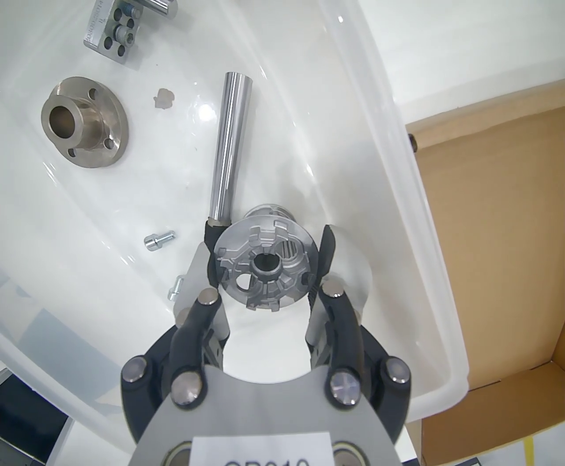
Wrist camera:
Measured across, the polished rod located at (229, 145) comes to 16 mm.
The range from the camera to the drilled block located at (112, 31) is 107 mm.
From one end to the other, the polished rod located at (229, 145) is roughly 100 mm.
